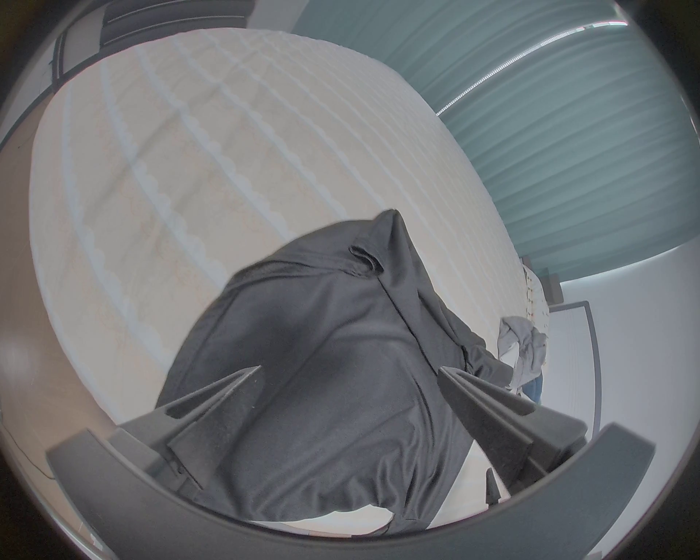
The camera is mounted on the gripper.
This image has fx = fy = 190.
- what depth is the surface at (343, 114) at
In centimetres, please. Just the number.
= 28.8
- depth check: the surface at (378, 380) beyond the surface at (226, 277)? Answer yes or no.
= yes
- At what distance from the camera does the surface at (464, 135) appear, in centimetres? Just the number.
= 98.9
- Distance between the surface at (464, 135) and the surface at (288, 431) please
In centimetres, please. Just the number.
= 166.6
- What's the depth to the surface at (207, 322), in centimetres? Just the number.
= 12.4
